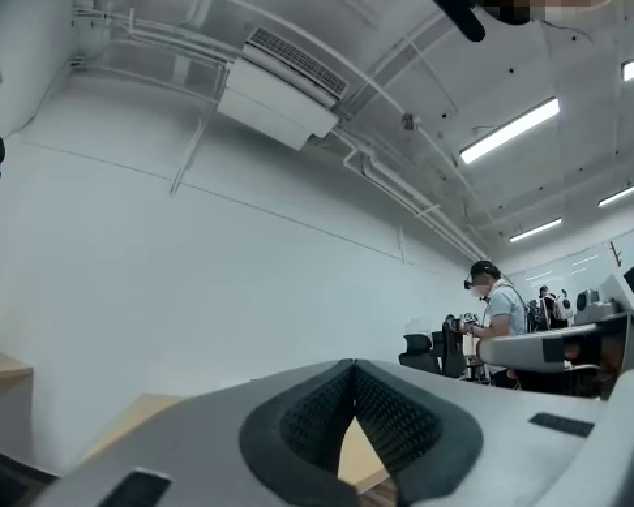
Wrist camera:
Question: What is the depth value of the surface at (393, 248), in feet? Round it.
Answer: The camera is 8 ft from the surface at (393, 248).

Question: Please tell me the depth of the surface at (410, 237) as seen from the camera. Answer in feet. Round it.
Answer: Its depth is about 10 ft.

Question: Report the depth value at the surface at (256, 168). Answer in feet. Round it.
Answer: 6 ft, roughly.

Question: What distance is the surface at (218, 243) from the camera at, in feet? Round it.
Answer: Close to 5 ft.

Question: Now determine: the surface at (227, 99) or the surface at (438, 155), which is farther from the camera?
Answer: The surface at (438, 155), it's more distant.

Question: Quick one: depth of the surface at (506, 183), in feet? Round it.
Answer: Approximately 9 ft.

